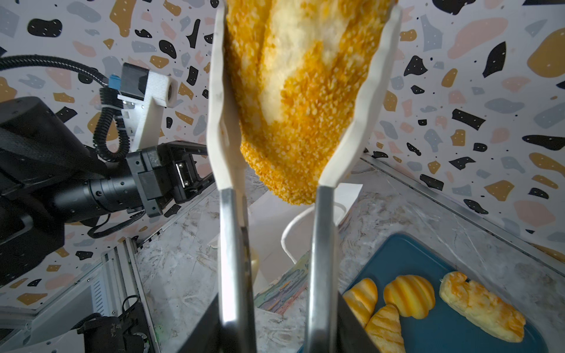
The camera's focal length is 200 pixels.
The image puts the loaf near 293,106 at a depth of 9.3 centimetres.
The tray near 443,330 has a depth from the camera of 36.6 centimetres.
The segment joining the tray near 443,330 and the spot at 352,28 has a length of 51.4 centimetres.
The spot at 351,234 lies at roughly 50.4 centimetres from the camera.
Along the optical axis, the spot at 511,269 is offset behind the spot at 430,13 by 6.2 centimetres.
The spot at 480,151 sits 39.7 centimetres from the camera.
